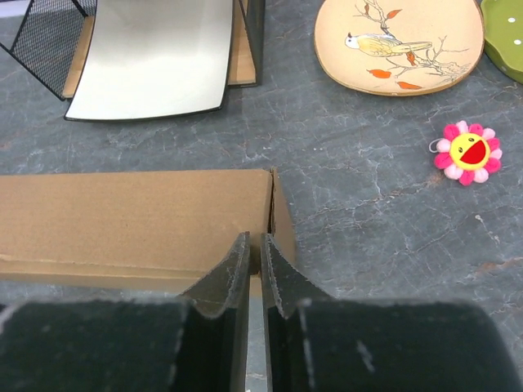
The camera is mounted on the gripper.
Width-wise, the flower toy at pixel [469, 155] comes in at 0.068 meters.
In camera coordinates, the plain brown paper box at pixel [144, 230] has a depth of 0.166 meters.
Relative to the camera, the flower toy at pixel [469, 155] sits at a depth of 0.326 meters.
